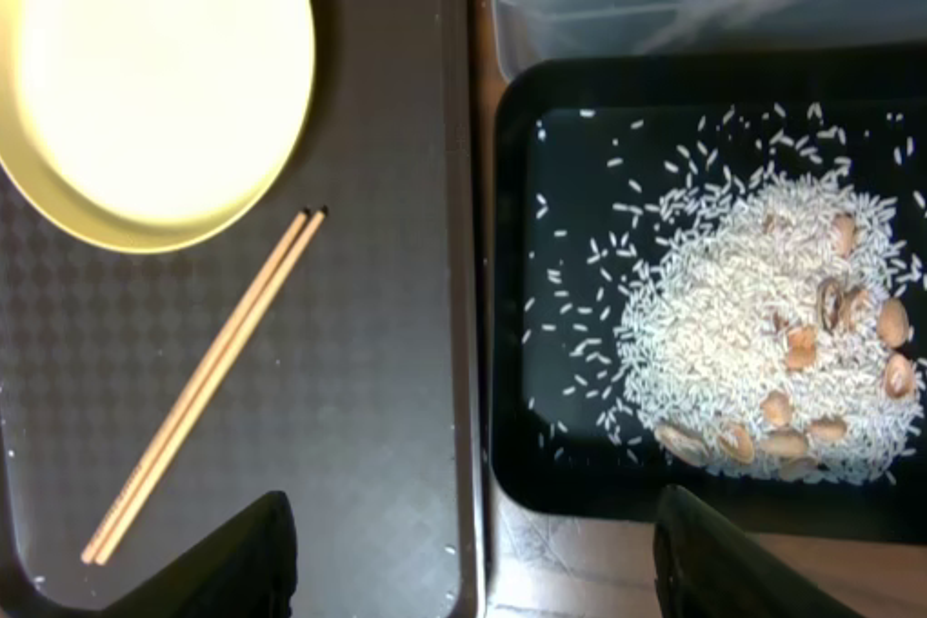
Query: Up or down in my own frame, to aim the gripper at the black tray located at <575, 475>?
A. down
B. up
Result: A. down
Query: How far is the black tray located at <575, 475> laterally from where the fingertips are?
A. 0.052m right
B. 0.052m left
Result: A. 0.052m right
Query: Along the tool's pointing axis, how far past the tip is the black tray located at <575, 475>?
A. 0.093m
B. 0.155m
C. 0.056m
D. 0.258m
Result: B. 0.155m
